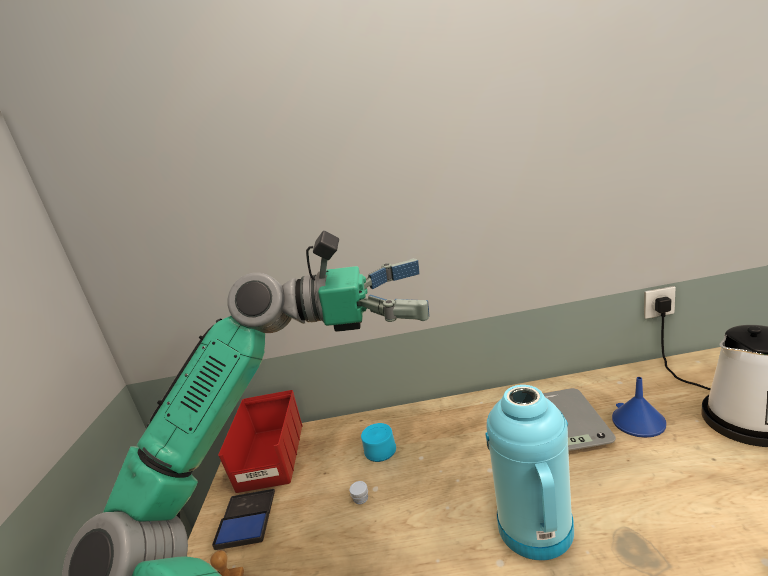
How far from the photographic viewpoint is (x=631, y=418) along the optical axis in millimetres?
1072

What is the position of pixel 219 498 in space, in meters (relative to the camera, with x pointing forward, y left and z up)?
(1.127, 0.409, -0.523)

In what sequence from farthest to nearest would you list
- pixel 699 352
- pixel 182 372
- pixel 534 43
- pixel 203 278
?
pixel 699 352
pixel 203 278
pixel 534 43
pixel 182 372

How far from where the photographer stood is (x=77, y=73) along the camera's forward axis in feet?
3.359

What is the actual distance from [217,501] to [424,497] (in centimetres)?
51.6

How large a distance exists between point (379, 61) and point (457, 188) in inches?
13.74

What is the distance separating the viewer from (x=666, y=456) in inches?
39.07

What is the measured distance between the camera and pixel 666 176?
1158mm

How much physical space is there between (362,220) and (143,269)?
1.935 feet

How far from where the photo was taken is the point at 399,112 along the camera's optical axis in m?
1.080

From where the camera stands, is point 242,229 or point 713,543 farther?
point 242,229

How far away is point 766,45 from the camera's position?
1.059m

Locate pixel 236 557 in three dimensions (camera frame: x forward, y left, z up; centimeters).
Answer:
(95.8, 31.1, -56.9)

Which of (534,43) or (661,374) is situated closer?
(534,43)

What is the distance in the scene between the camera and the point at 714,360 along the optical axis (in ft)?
4.152

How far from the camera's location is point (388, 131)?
109.4cm

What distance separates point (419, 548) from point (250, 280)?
2.163ft

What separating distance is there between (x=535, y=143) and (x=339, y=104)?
1.596 feet

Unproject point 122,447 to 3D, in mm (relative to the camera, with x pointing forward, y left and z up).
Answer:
(1244, 717, -438)

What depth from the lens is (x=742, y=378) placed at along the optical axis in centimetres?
96.0

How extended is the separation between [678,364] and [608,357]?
0.584 feet

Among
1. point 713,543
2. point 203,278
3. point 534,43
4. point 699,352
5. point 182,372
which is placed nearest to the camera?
point 182,372

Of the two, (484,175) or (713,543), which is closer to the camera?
(713,543)
